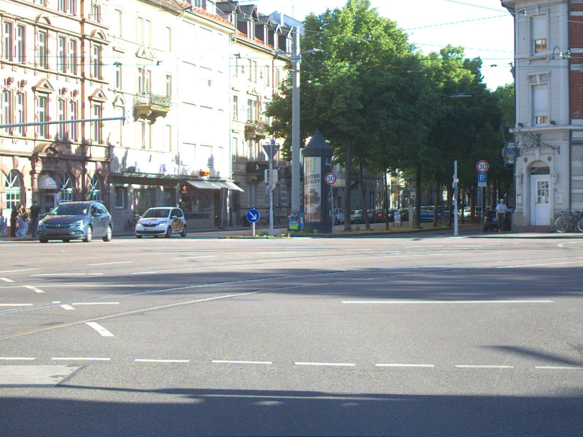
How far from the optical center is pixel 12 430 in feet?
25.4

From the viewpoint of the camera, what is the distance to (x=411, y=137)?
70.9m

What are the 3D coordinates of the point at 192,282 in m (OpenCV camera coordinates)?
(-1.61, 1.04, 20.36)

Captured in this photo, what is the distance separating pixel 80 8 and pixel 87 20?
37.8 inches

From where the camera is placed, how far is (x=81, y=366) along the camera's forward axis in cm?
1048

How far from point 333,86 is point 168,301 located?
51.4 metres

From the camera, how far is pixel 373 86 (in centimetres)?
6635

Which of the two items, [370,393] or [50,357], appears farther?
[50,357]

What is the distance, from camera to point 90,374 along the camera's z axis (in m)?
9.95

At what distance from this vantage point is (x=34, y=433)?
767 centimetres

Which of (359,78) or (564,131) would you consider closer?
(564,131)

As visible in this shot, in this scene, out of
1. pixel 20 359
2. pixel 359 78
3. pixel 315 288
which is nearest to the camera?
pixel 20 359

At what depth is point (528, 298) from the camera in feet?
58.5

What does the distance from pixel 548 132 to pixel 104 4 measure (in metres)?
29.4

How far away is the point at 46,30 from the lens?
6800cm

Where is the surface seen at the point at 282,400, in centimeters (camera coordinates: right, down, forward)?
(-6, 130, 897)

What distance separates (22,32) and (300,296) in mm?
51313

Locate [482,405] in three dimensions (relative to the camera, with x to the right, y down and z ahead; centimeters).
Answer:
(136, 132, 890)

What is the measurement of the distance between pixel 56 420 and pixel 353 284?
40.5 feet

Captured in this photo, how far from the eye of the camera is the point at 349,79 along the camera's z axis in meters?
66.0

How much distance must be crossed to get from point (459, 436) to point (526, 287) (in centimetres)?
1231

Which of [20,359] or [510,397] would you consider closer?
[510,397]

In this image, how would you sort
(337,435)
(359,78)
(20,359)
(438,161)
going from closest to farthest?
(337,435) < (20,359) < (359,78) < (438,161)
